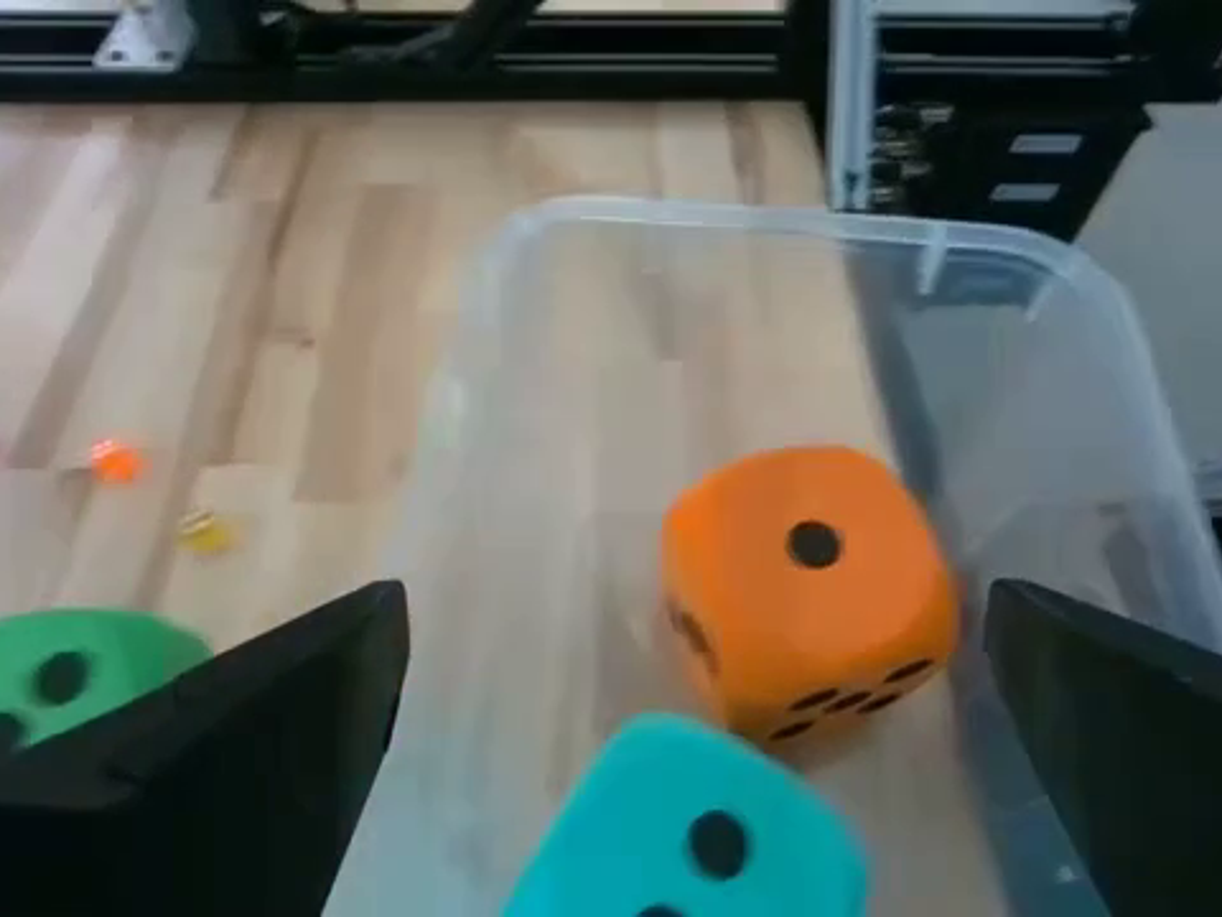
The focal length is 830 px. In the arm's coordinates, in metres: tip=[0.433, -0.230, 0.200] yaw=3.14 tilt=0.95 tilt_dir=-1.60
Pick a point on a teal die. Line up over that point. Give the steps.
Teal die: pixel (683, 829)
Going straight down, the gripper lands at: (652, 814)
Offset right in the image ~ 0.008 m
Offset up in the image ~ -0.003 m
Image right, in the arm's axes = (cos(yaw), sin(yaw)) = (cos(3.14), sin(3.14)) = (-1.000, 0.002)
Image up, in the arm's axes = (-sin(yaw), cos(yaw)) = (-0.002, -1.000)
Move = offset right * image right + offset up * image up = 0.008 * (-1.000, 0.002) + (-0.003) * (-0.002, -1.000) = (-0.008, 0.003) m
Goal = tip + move = (0.433, -0.230) + (-0.008, 0.003) = (0.425, -0.227) m
Length of the move = sqrt((-0.008)**2 + 0.003**2) = 0.009 m
Lined up before moving (within 0.02 m)? 0.009 < 0.02, so yes
